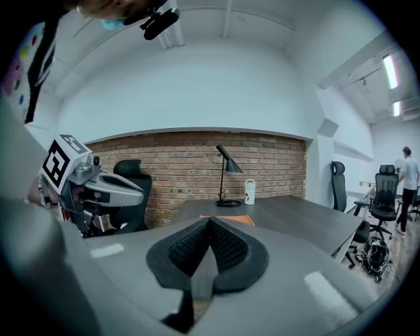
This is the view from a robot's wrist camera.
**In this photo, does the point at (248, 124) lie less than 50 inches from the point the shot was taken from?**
yes

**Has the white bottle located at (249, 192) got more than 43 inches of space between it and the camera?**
no

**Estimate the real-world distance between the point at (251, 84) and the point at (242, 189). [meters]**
About 1.141 meters apart.

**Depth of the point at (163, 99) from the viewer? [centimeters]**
It's 83.0 centimeters away.

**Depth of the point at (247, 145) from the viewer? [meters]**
About 0.976 meters from the camera.

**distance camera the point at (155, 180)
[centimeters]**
Estimated at 97.0 centimeters.

